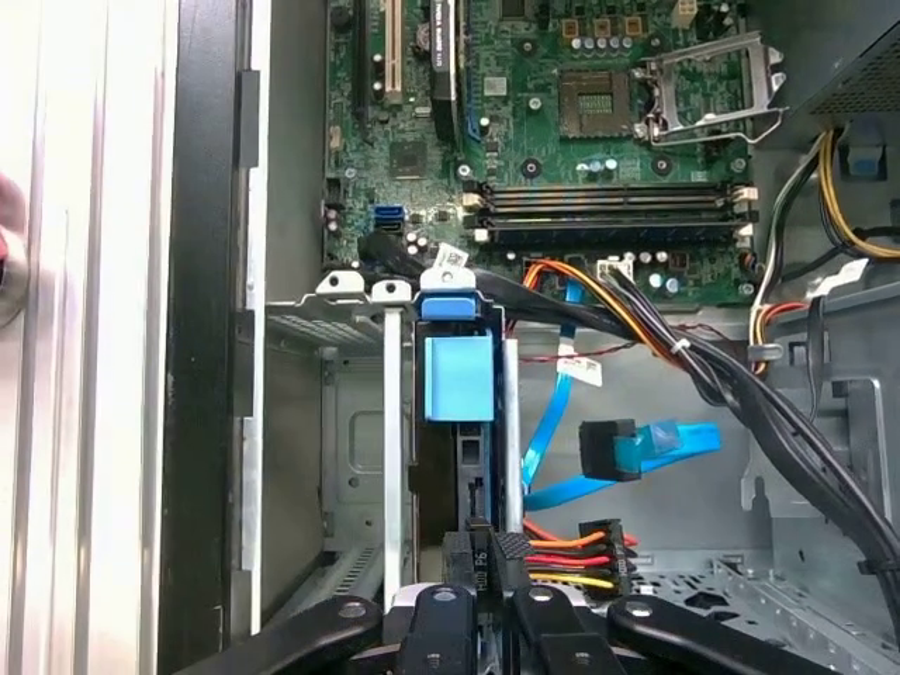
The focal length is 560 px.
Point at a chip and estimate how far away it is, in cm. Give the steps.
Pixel: (408, 155)
Opposite edges: (408, 141), (408, 179)
Apparent size = 179 - 141 = 38 px
Actual size ≈ 2.3 cm
Distance = focal length · actual size / apparent size = 560 · 2.3 / 38 = 33.9 cm
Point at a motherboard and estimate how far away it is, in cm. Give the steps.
Pixel: (488, 134)
Opposite edges: (328, 153), (747, 153)
Apparent size = 747 - 328 = 419 px
Actual size ≈ 24.1 cm
Distance = focal length · actual size / apparent size = 560 · 24.1 / 419 = 32.2 cm
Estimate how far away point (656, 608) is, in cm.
10.9
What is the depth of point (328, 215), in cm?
31.5
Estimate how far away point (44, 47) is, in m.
0.36
